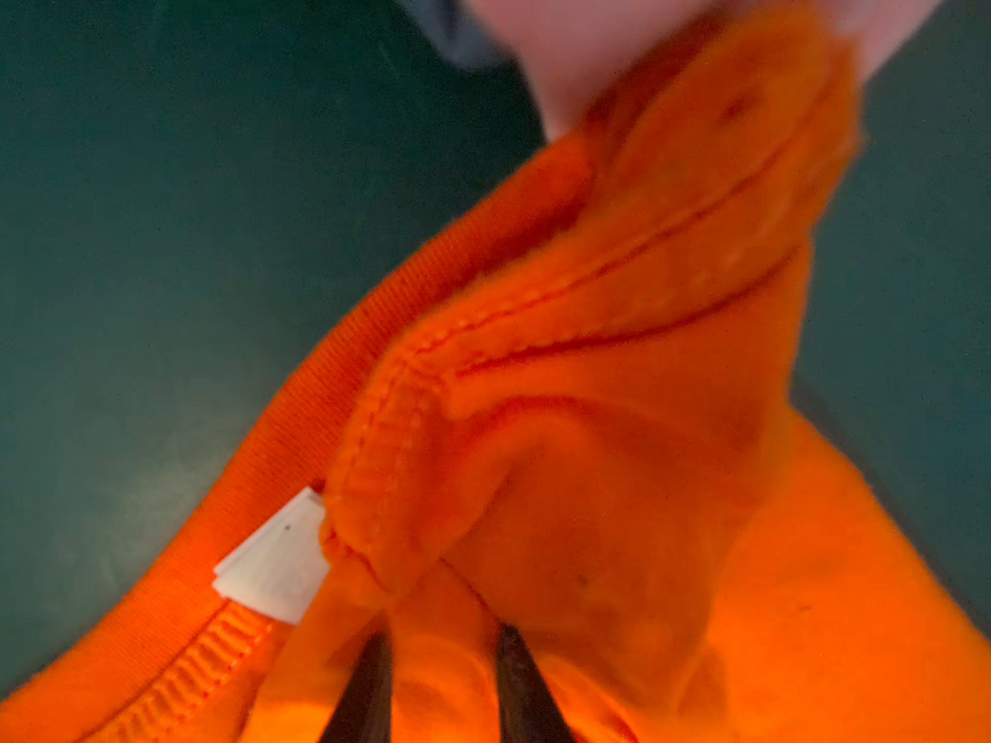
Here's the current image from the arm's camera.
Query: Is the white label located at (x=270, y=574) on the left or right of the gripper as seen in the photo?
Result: Left
